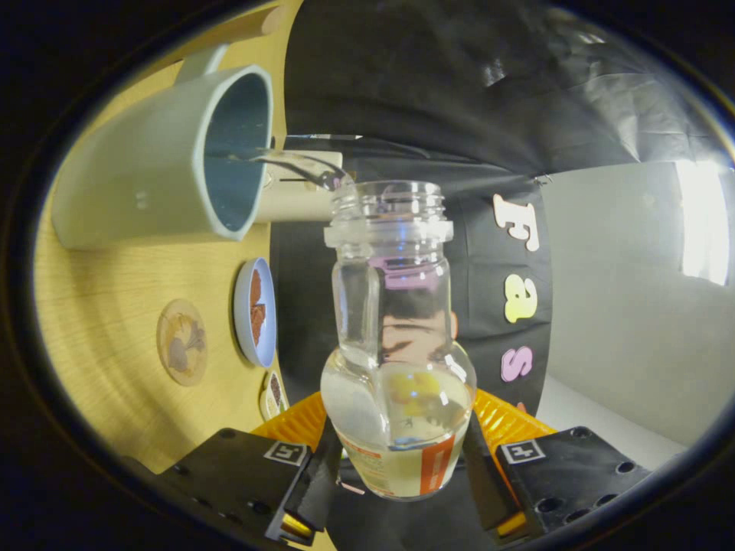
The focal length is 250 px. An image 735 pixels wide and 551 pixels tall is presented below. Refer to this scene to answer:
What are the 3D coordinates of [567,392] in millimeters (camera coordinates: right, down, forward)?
(1426, 997, 1201)

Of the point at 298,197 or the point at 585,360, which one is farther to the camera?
the point at 585,360

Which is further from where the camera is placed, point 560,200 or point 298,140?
point 560,200

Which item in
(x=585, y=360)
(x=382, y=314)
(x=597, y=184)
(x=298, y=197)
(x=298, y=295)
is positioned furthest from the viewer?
(x=585, y=360)

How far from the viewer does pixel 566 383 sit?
4.208 feet

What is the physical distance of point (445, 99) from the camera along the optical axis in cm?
60.0

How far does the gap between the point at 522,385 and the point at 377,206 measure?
1462 mm

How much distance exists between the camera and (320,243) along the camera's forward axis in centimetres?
85.5

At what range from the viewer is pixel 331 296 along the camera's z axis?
833 mm

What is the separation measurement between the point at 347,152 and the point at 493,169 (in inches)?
33.61

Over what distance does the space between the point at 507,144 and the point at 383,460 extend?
4.191ft

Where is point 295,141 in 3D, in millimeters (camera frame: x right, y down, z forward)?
(-331, -655, 904)

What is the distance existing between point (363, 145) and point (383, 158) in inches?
4.67

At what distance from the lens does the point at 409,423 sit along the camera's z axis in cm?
7.4

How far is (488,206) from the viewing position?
3.684 feet

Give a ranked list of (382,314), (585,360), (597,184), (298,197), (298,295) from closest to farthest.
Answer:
(382,314)
(298,197)
(298,295)
(597,184)
(585,360)

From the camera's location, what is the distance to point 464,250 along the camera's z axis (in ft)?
3.330

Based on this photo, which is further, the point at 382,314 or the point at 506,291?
the point at 506,291

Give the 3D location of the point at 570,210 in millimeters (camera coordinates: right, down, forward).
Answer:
(1316, -525, 1220)

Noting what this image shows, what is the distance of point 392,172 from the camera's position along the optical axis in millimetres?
980

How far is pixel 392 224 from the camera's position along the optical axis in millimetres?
76

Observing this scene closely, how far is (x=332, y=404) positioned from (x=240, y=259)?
360 millimetres

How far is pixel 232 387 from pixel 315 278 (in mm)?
590
